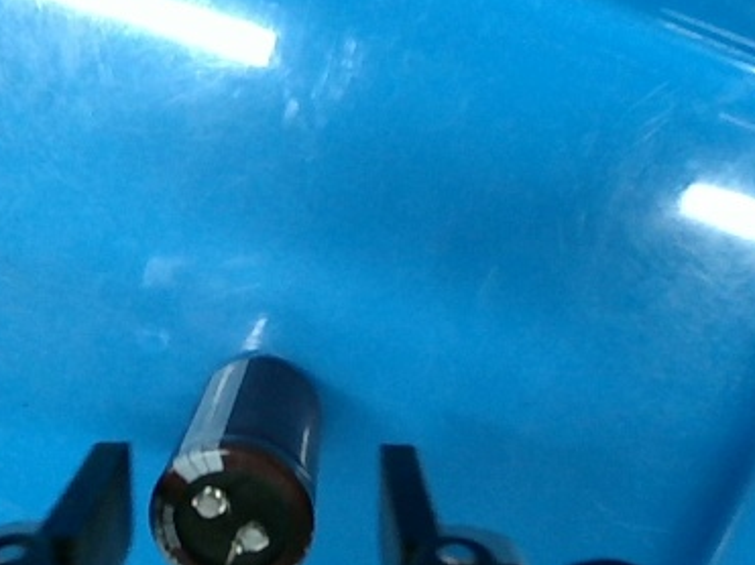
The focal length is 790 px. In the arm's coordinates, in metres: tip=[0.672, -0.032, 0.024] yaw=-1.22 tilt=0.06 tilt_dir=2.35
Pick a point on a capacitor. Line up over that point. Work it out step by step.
Capacitor: pixel (237, 474)
Spot straight below the gripper: (251, 513)
Error right in the picture: about 0.001 m
Error up in the picture: about 0.021 m
Picture right, in the arm's axes = (cos(yaw), sin(yaw)) = (cos(-1.22), sin(-1.22)) = (0.344, -0.939)
Picture up, in the arm's axes = (-sin(yaw), cos(yaw)) = (0.939, 0.344)
Move = error right * picture right + error up * picture up = 0.001 * (0.344, -0.939) + 0.021 * (0.939, 0.344) = (0.020, 0.006) m
New position = tip + move = (0.672, -0.032) + (0.020, 0.006) = (0.692, -0.026) m
Distance to move = sqrt(0.020^2 + 0.006^2) = 0.021 m
Lined up to begin with (within 0.02 m)? 0.021 >= 0.02, so no
